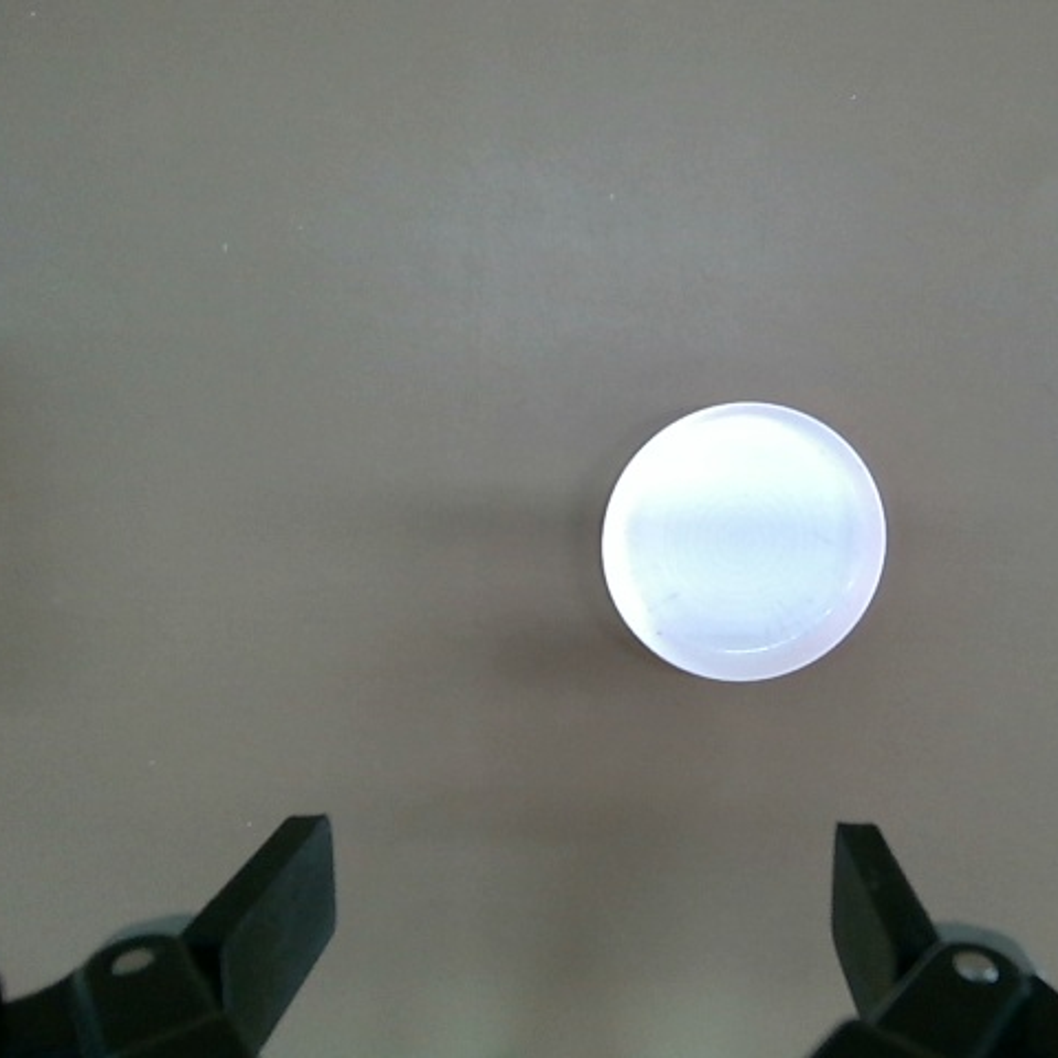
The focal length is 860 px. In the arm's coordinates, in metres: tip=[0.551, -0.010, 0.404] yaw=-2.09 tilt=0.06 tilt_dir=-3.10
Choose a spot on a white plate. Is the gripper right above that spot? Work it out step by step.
White plate: at (746, 519)
Going straight down, the gripper lands at: (605, 525)
Gap right in the picture ≈ 0.092 m
Gap up in the picture ≈ 0.001 m
Picture right, in the arm's axes = (cos(yaw), sin(yaw)) = (cos(-2.09), sin(-2.09)) = (-0.496, -0.868)
Picture up, in the arm's axes = (-sin(yaw), cos(yaw)) = (0.868, -0.496)
Move = gap right · picture right + gap up · picture up = 0.092 · (-0.496, -0.868) + 0.001 · (0.868, -0.496) = (-0.045, -0.080) m
Goal = tip + move = (0.551, -0.010) + (-0.045, -0.080) = (0.506, -0.090) m
Distance to move = √((-0.045)² + (-0.080)²) = 0.092 m
Lined up (within 0.02 m)? 0.092 ≥ 0.02, so no
